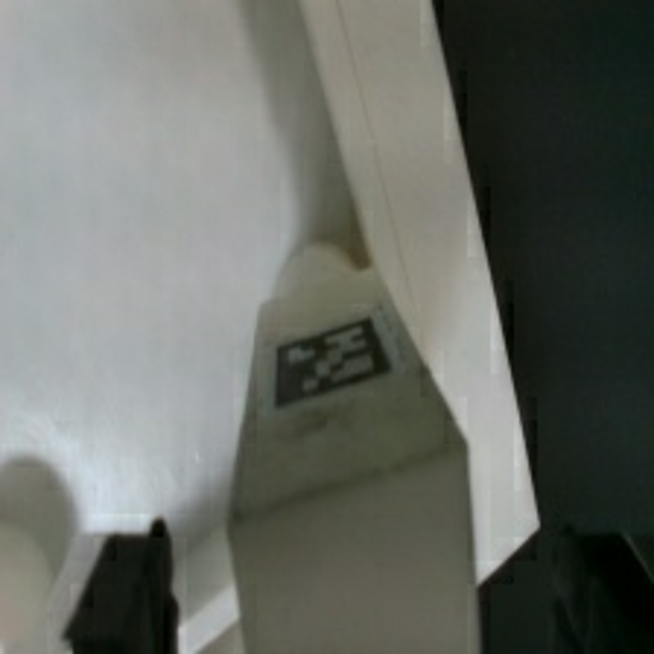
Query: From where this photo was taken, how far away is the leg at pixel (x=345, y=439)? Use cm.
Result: It's about 6.7 cm away.
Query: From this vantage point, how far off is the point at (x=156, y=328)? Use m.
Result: 0.143 m, roughly.
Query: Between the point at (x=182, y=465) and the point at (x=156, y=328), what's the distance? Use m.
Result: Approximately 0.027 m.
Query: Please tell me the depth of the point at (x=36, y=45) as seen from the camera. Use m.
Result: It's roughly 0.127 m from the lens.
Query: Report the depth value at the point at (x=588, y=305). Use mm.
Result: Looks like 159 mm.
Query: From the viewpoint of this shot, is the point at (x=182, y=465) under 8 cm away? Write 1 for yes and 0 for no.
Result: 0
